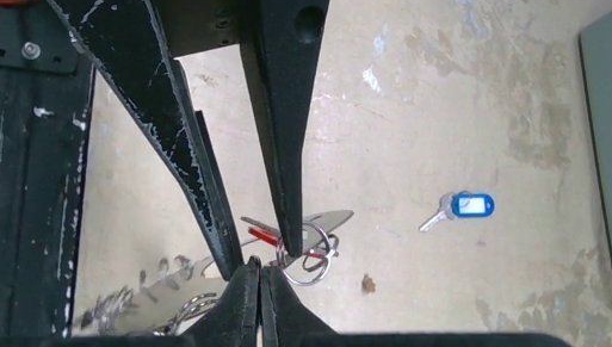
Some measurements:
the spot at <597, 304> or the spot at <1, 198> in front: the spot at <1, 198>
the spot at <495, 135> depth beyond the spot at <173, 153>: 16.0 in
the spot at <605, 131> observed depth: 22.1 in
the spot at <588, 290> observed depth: 22.0 in
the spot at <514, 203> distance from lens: 21.2 in
